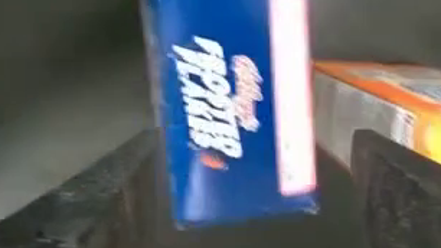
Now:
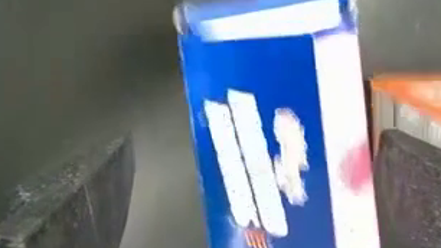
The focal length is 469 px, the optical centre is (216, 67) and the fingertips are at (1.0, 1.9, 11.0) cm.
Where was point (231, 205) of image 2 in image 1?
[194, 131]
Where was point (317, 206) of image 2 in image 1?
[266, 135]
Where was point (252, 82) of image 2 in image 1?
[216, 29]
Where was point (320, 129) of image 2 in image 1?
[271, 70]
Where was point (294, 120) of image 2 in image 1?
[249, 62]
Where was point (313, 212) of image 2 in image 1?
[262, 139]
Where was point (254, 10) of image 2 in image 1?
out of view
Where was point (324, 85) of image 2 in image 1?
[275, 38]
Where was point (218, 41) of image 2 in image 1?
out of view
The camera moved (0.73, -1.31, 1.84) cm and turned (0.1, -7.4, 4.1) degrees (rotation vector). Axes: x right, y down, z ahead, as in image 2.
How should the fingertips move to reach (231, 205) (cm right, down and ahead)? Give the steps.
In image 1: (194, 131)
Lens distortion: small
Corrected for the turn = (194, 131) rotated by (-0.1, 7.4, -4.1) degrees = (259, 131)
Parallax in y = 131 − 205 = -74 px
Pixels from centre = 131 − 67 = 64 px
Depth = (focal length × move down − pixels from centre × move ahead) ÷ parallax = (469 × (-1.31) − 64 × 1.84) ÷ (-74) = (-614.39 − 117.76) ÷ (-74) = -732.15 ÷ (-74) = 9.9 cm
Right of the camera = (x − centre x) × depth ÷ focal length = (231 − 216) × 9.9 ÷ 469 = 0.3 cm
Down from the camera = (y − centre y) × depth ÷ focal length = (205 − 67) × 9.9 ÷ 469 = 2.9 cm
Offset = (right, down, depth) − fingertips = (0.3, 2.9, 9.9) − (1.0, 1.9, 11.0) = (-0.7, 1.0, -1.1) cm
Would closing now pinch that exact spot? yes
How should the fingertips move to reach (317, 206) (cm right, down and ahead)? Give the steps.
In image 1: (266, 135)
Lens distortion: small
Corrected for the turn = (266, 135) rotated by (-0.1, 7.4, -4.1) degrees = (333, 131)
Parallax in y = 131 − 206 = -75 px
Pixels from centre = 131 − 67 = 64 px
Depth = (focal length × move down − pixels from centre × move ahead) ÷ parallax = (469 × (-1.31) − 64 × 1.84) ÷ (-75) = (-614.39 − 117.76) ÷ (-75) = -732.15 ÷ (-75) = 9.8 cm
Right of the camera = (x − centre x) × depth ÷ focal length = (317 − 216) × 9.8 ÷ 469 = 2.1 cm
Down from the camera = (y − centre y) × depth ÷ focal length = (206 − 67) × 9.8 ÷ 469 = 2.9 cm
Offset = (right, down, depth) − fingertips = (2.1, 2.9, 9.8) − (1.0, 1.9, 11.0) = (1.1, 1.0, -1.2) cm
Would closing now pinch that exact spot? yes
